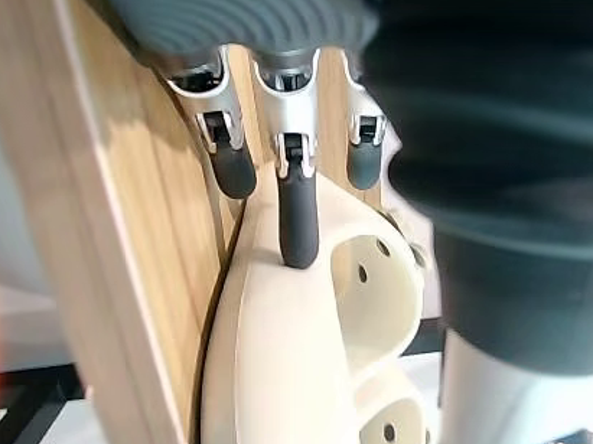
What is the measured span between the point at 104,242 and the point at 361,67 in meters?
0.049

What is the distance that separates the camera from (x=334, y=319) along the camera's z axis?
0.119 m

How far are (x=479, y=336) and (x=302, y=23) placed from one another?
5.4 cm

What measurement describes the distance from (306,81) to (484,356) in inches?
2.92

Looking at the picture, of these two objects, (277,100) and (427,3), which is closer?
(427,3)

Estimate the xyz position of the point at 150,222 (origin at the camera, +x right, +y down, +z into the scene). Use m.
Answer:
(-0.026, 0.000, 0.081)

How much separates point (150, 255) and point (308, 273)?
0.189 feet

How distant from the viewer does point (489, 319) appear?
0.059 m

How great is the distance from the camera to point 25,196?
2.65 inches

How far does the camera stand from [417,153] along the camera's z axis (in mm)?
61

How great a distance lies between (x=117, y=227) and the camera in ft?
0.233

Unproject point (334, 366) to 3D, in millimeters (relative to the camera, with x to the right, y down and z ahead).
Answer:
(10, 37, 107)

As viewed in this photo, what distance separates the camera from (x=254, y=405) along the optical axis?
0.300ft

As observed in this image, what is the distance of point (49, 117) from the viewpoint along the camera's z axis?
0.064 m

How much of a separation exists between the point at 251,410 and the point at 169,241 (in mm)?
40

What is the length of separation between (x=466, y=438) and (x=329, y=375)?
4.2cm

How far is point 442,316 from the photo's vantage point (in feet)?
0.232

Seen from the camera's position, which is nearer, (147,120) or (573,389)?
(573,389)

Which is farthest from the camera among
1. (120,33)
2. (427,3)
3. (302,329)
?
(302,329)

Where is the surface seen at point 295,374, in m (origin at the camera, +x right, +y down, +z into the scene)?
(0.000, 0.036, 0.099)

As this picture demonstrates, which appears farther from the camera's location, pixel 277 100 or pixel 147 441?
pixel 277 100

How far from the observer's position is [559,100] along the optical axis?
0.046 meters

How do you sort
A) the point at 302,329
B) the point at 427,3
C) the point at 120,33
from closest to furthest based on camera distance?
the point at 427,3 < the point at 120,33 < the point at 302,329
